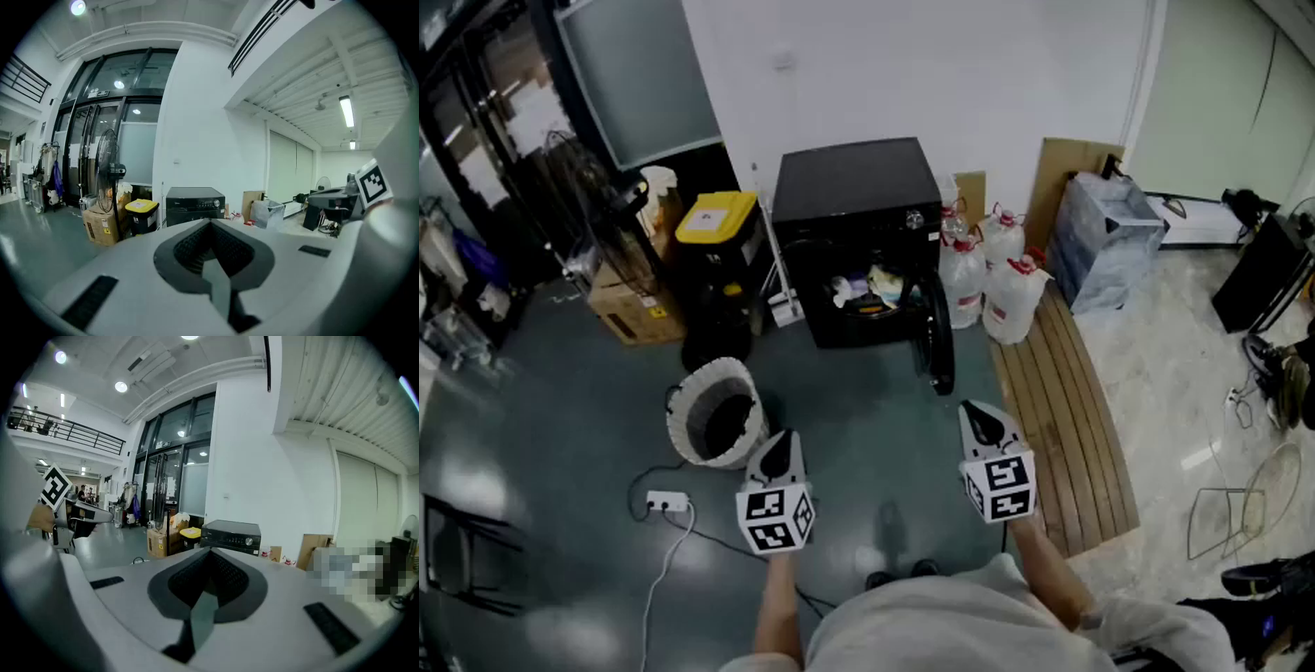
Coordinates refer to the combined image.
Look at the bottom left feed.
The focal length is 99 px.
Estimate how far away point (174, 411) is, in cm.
293.0
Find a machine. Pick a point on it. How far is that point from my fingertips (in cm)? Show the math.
Where the fingertips would meet: at (205, 547), depth ≈ 10.7 cm
Machine: at (230, 536), depth ≈ 87.0 cm
Forward = object depth − fingertip depth = 87.0 − 10.7 = 76.3 cm
Right of the fingertips ≈ 18.3 cm
Down from the fingertips ≈ 28.2 cm
Total distance = √(forward² + right² + down²) = √(76.3² + 18.3² + 28.2²) = 83.4 cm
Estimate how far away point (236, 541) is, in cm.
84.8
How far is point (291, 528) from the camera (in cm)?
126.2
